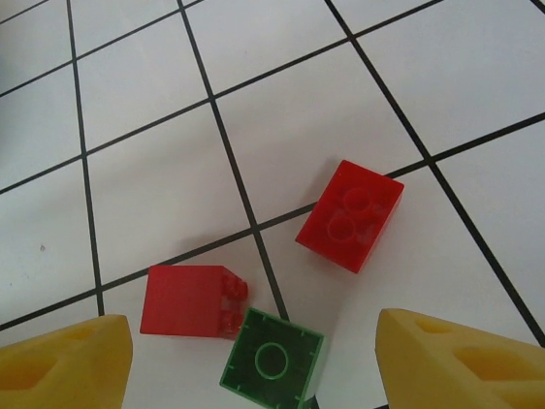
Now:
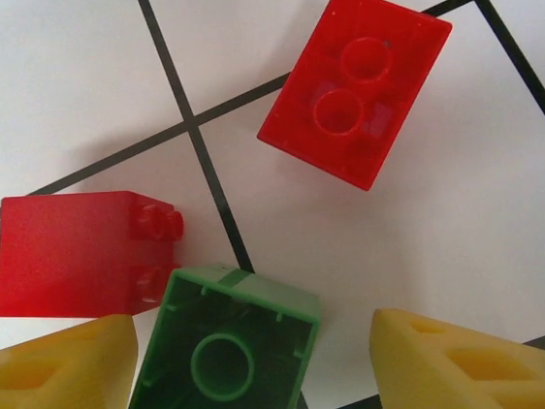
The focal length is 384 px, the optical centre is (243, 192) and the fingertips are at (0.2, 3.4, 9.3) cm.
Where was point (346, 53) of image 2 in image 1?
[347, 196]
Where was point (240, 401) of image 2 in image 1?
[281, 380]
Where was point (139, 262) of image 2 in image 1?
[225, 308]
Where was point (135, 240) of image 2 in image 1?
[223, 295]
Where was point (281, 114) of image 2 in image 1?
[309, 228]
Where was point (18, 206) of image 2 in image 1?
[159, 271]
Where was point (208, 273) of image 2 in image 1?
[266, 311]
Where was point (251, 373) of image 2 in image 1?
[287, 364]
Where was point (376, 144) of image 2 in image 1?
[362, 248]
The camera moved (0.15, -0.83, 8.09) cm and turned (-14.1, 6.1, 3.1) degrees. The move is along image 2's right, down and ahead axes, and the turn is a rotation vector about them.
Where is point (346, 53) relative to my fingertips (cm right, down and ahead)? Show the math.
Same point in image 1: (347, 196)
Lens distortion: small
Corrected for the turn = (347, 196) rotated by (14.1, -6.1, -3.1) degrees = (304, 96)
Parallax in y = 96 - 53 = 43 px
Pixels from centre = 96 - 192 = -96 px
Depth = (focal length × move down - pixels from centre × move ahead) / parallax = (384 × (-0.83) - (-96) × 8.09) / 43 = (-318.72 - (-776.64)) / 43 = 457.92 / 43 = 10.6 cm
Right of the camera = (x - centre x) × depth / focal length = (346 - 243) × 10.6 / 384 = 2.8 cm
Down from the camera = (y - centre y) × depth / focal length = (53 - 192) × 10.6 / 384 = -3.8 cm
From the fingertips = (right, down, depth) - fingertips = (2.8, -3.8, 10.6) - (0.2, 3.4, 9.3) = (2.6, -7.2, 1.3) cm
Is that point where the fingertips would close? no
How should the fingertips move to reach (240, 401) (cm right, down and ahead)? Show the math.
Same point in image 1: (281, 380)
Lens distortion: small
Corrected for the turn = (281, 380) rotated by (14.1, -6.1, -3.1) degrees = (245, 272)
Parallax in y = 272 - 401 = -129 px
Pixels from centre = 272 - 192 = 80 px
Depth = (focal length × move down - pixels from centre × move ahead) / parallax = (384 × (-0.83) - 80 × 8.09) / (-129) = (-318.72 - 647.2) / (-129) = -965.92 / (-129) = 7.5 cm
Right of the camera = (x - centre x) × depth / focal length = (240 - 243) × 7.5 / 384 = -0.1 cm
Down from the camera = (y - centre y) × depth / focal length = (401 - 192) × 7.5 / 384 = 4.1 cm
From the fingertips = (right, down, depth) - fingertips = (-0.1, 4.1, 7.5) - (0.2, 3.4, 9.3) = (-0.3, 0.7, -1.8) cm
Is that point where the fingertips would close? yes
